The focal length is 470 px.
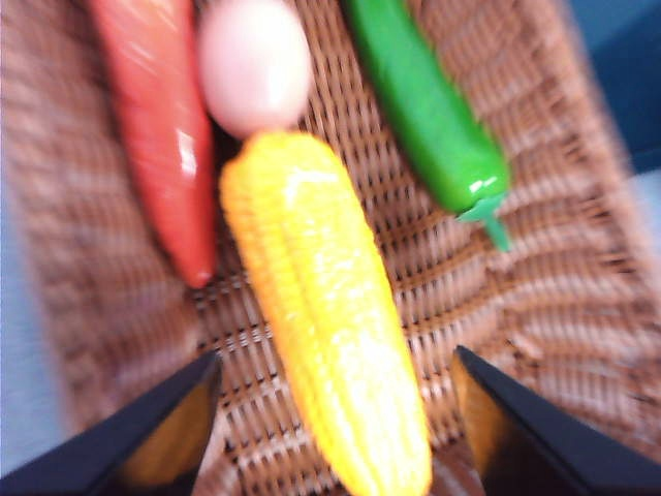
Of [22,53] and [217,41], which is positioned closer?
[22,53]

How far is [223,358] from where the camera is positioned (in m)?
0.191

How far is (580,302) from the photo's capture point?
186 mm

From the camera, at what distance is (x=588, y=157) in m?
0.176

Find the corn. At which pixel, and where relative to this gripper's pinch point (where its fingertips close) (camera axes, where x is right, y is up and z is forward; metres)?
(325,321), offset (-0.005, 0.006, 0.029)

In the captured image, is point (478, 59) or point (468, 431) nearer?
point (468, 431)

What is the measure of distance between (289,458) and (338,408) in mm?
52

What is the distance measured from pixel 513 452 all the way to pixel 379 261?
8.9cm

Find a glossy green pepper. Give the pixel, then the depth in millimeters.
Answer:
(429,109), 190 millimeters

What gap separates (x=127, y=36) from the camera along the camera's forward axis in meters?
0.163

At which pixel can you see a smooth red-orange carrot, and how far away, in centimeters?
[161, 134], 16.9 centimeters

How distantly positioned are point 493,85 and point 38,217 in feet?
0.570

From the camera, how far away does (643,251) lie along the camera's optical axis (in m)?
0.169

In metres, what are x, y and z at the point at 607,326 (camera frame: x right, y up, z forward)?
(0.103, -0.030, 0.181)

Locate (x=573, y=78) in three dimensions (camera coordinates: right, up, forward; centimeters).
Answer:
(8.9, 6.5, 17.8)

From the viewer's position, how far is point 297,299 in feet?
0.506

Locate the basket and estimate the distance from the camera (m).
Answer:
(536, 310), 0.201 m

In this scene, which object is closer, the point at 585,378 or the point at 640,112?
the point at 585,378

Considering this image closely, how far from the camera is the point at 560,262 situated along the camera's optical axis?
189 mm

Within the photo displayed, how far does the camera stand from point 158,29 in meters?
0.165

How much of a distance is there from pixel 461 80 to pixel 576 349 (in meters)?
0.123
